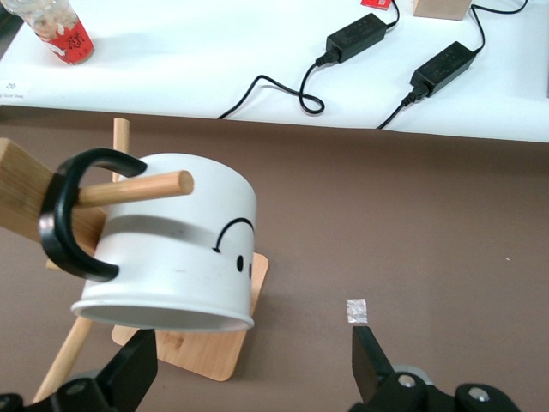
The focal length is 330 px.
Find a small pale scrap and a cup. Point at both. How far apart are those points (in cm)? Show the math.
Small pale scrap: at (357, 313), depth ≈ 42.3 cm
Cup: at (170, 265), depth ≈ 15.7 cm
Difference across the image ≈ 18.6 cm
Depth difference = 42.3 - 15.7 = 26.6 cm
Total distance = √(difference across the image² + depth difference²) = √(18.6² + 26.6²) = 32.5 cm
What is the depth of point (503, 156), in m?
0.51
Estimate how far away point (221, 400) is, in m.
0.39
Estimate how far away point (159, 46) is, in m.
0.65
